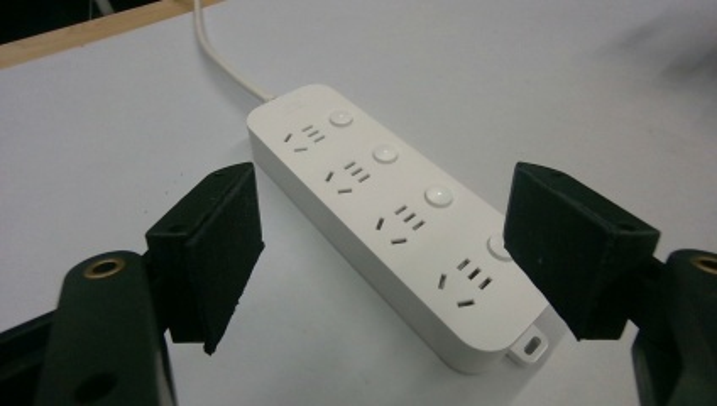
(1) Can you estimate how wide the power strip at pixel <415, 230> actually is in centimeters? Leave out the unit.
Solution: 7.3
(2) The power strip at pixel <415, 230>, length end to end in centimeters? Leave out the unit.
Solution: 21.7
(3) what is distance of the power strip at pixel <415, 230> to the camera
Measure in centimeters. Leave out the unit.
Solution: 18.7
